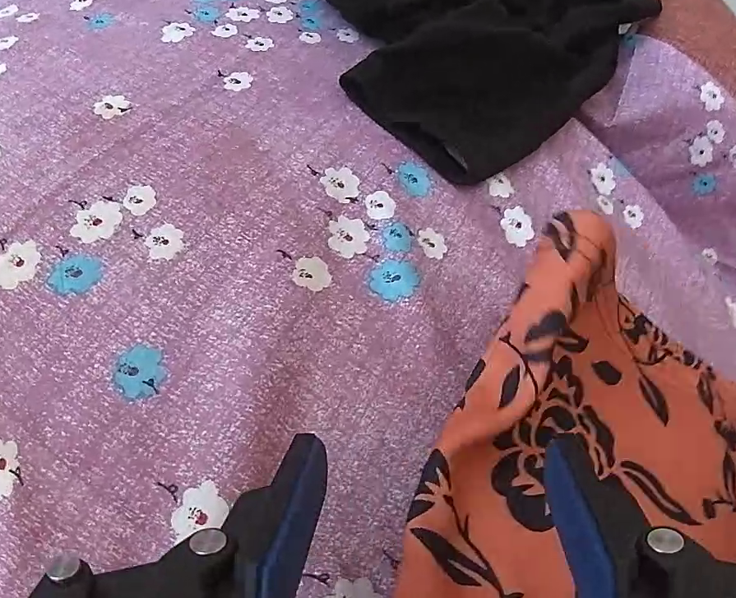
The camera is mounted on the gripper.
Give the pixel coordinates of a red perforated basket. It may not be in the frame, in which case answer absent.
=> absent
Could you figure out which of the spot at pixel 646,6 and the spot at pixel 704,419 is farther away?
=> the spot at pixel 646,6
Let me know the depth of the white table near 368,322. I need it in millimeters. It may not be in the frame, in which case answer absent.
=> absent
